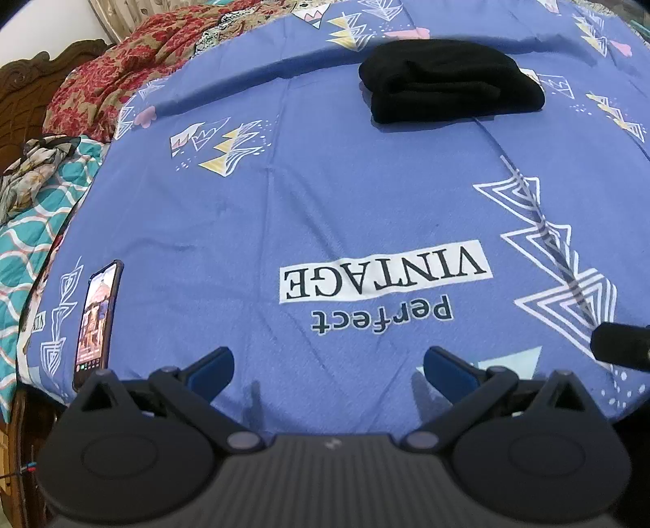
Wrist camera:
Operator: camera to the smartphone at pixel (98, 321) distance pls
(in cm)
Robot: 27 centimeters
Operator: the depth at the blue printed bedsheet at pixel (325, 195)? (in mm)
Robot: 275 millimeters
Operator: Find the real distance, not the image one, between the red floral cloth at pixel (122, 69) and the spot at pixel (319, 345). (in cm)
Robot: 91 centimeters
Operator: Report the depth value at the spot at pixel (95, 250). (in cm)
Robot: 34 centimeters
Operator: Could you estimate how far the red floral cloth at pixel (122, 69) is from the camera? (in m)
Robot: 0.53 meters
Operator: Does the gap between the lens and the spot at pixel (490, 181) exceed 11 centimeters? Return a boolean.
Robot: True
